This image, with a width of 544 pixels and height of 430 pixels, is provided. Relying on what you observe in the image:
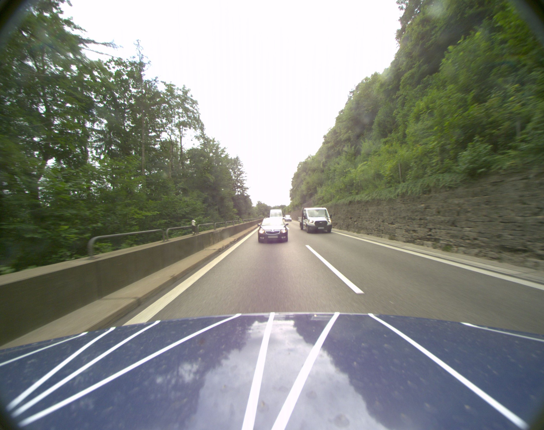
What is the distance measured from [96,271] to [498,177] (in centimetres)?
1043

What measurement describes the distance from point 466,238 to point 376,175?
27.3 ft

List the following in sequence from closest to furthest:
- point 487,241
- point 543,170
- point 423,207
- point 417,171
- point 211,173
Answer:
1. point 543,170
2. point 487,241
3. point 423,207
4. point 417,171
5. point 211,173

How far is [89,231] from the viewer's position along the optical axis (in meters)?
8.05

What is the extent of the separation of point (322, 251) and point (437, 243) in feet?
14.1

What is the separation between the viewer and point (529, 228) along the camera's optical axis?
4.75 meters

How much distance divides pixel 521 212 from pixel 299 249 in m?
6.84

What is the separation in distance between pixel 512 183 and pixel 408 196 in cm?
419

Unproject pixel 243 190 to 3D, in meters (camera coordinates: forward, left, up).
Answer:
(54.34, 8.43, 7.58)

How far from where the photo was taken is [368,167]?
18.5 m

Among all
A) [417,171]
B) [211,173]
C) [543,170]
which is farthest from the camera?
[211,173]

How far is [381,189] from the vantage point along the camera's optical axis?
12.2 meters

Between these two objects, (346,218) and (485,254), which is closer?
(485,254)

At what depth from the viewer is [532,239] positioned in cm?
462

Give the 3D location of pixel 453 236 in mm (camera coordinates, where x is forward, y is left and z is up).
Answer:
(6669, -6282, -678)

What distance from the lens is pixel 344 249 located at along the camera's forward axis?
8752 mm

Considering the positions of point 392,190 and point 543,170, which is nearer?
point 543,170

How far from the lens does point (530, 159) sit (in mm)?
5060

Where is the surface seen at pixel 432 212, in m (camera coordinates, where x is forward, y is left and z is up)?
(7.85, -6.55, 0.20)

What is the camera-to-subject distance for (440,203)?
7536mm

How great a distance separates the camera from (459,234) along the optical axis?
6465mm

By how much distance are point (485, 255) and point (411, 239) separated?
3.07 meters

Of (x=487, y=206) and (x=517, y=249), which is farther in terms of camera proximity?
(x=487, y=206)
